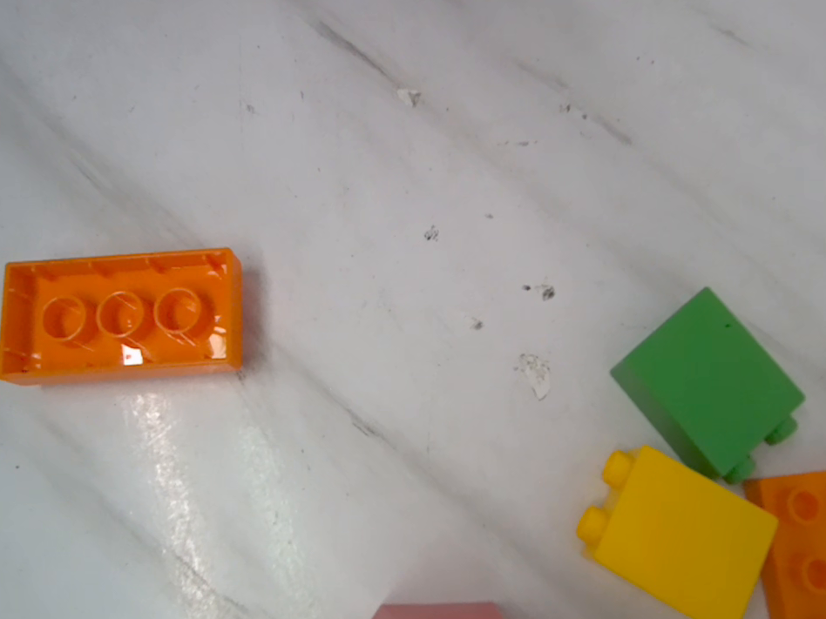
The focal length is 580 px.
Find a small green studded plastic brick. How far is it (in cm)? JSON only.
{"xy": [701, 380], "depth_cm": 15.5}
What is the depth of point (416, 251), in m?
0.179
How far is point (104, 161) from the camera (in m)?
0.185
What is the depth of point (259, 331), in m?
0.174
